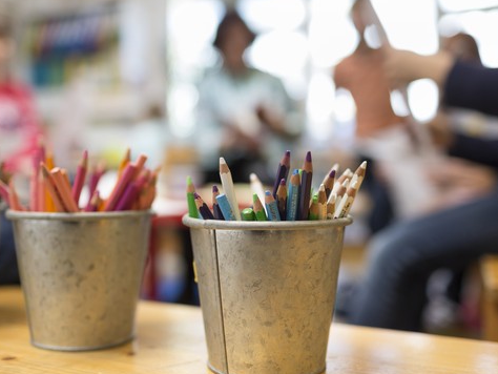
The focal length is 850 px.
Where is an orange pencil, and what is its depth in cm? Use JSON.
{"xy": [46, 191], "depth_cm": 65.8}
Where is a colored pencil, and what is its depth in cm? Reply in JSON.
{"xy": [306, 188], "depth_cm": 58.0}
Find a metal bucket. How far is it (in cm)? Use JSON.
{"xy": [267, 295], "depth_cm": 58.1}
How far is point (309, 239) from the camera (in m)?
0.58
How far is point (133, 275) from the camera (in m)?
0.67
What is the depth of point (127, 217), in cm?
65.5
